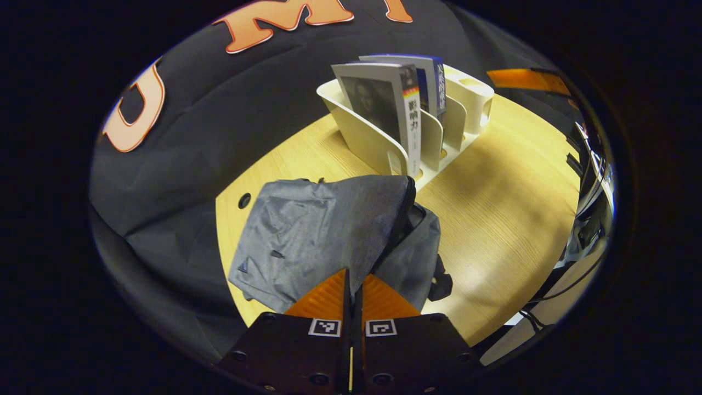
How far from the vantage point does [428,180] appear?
324 millimetres

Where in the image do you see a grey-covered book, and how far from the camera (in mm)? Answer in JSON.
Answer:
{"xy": [378, 101], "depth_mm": 227}

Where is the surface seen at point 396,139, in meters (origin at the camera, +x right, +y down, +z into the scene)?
(0.078, -0.116, 0.271)

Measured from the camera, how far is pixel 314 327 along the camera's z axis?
6.0 centimetres

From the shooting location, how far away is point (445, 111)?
0.812 feet

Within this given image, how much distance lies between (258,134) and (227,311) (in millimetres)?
815

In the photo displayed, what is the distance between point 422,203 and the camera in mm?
310

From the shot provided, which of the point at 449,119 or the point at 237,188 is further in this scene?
the point at 237,188

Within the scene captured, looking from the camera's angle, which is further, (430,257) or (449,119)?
(449,119)

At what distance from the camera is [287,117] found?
0.483 meters

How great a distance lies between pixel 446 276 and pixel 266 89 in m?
0.634

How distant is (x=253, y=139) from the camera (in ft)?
1.538

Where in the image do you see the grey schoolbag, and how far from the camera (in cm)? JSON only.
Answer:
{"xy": [306, 230], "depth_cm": 31.7}

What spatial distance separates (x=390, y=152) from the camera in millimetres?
253

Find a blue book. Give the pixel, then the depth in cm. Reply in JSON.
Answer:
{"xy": [433, 77], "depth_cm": 17.8}

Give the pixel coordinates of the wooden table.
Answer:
(510, 209)

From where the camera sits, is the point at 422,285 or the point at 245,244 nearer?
the point at 422,285

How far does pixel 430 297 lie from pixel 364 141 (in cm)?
32.3

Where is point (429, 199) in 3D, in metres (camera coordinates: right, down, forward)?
(0.152, -0.002, 0.309)

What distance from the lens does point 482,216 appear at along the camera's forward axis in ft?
0.853

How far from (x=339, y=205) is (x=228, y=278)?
326mm

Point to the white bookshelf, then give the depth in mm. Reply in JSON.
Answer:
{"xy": [370, 145], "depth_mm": 300}
